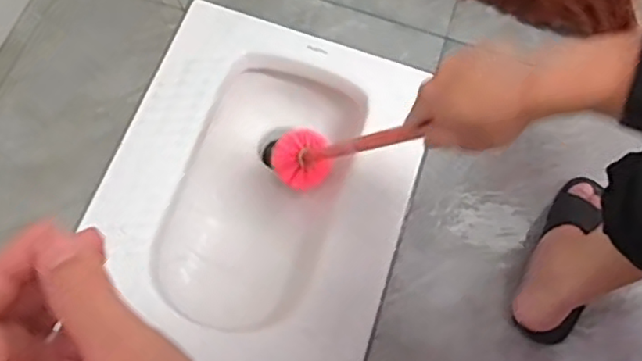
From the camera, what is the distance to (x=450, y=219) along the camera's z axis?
2.833 feet

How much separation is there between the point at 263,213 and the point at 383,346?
1.040 feet

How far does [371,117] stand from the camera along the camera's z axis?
0.936 meters

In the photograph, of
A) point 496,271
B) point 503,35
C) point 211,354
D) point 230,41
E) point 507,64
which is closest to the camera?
point 507,64

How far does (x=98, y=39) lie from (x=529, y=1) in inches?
26.44

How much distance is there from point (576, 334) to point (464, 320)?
15.0cm

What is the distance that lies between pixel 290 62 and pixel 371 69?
0.126 m

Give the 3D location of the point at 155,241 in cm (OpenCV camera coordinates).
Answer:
(-22.5, 8.2, 81.1)

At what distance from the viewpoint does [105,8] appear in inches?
37.10

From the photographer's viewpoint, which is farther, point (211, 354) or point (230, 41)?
point (230, 41)

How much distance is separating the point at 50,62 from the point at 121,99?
0.117 metres

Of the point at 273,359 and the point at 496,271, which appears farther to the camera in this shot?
the point at 496,271

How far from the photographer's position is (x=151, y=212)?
0.821 meters

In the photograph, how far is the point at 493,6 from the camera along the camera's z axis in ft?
3.388

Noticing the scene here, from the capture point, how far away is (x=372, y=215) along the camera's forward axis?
0.845m

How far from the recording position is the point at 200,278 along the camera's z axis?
0.909 meters

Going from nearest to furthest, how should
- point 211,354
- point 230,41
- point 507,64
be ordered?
point 507,64 < point 211,354 < point 230,41

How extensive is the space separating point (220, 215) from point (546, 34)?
0.608 meters

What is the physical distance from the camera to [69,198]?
32.61 inches

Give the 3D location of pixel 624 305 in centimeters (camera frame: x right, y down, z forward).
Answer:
(40.7, 16.9, 84.9)

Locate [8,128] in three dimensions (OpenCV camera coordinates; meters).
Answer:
(-0.442, -0.073, 0.838)

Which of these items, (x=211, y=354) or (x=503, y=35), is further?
(x=503, y=35)

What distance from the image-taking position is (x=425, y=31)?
3.260 feet
